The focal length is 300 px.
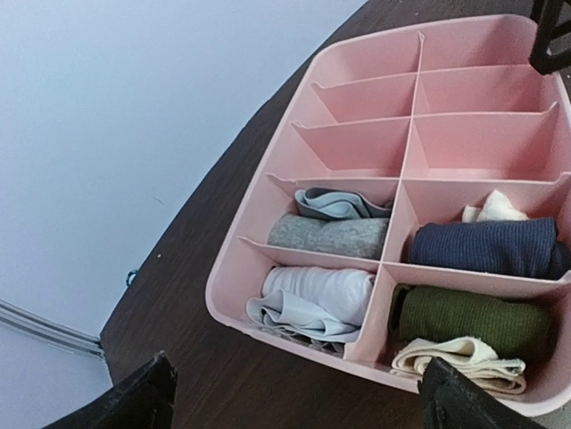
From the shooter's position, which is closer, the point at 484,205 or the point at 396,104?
the point at 484,205

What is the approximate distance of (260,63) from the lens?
0.460 metres

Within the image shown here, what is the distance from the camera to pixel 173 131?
16.72 inches

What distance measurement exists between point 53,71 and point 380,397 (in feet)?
1.705

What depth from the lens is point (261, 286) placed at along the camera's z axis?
24.4 centimetres

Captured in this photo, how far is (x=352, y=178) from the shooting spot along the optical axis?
0.212 m

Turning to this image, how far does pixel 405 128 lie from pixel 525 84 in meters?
0.118

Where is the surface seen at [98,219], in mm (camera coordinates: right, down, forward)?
(-303, -6, 402)

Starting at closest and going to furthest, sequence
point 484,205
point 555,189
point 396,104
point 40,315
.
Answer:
point 555,189, point 484,205, point 396,104, point 40,315

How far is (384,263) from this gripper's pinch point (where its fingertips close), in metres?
0.097

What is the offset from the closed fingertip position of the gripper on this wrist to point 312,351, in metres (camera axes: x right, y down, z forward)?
(0.009, 0.015, 0.056)

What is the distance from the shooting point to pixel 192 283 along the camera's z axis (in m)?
0.360

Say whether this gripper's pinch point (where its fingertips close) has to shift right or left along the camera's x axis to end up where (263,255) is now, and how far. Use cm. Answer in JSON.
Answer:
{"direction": "left", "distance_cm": 2.5}

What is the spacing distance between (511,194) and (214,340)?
11.69 inches

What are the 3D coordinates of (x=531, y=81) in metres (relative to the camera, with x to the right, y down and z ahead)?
(0.195, -0.116, 0.174)

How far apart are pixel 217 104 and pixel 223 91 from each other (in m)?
0.023

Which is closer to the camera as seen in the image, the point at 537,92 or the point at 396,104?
the point at 537,92

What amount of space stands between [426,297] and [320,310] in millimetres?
70

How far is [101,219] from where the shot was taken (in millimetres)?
404

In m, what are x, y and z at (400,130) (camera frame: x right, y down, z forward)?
(0.085, -0.074, 0.221)

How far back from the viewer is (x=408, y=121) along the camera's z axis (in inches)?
8.32

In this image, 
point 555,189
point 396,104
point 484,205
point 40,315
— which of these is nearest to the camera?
point 555,189

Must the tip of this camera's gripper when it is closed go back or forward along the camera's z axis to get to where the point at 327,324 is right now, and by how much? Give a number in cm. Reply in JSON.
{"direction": "forward", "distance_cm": 9.1}

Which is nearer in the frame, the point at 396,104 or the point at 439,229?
the point at 439,229

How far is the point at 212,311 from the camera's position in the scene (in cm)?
19.8

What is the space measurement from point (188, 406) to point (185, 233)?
9.52 inches

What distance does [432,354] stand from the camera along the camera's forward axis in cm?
14.0
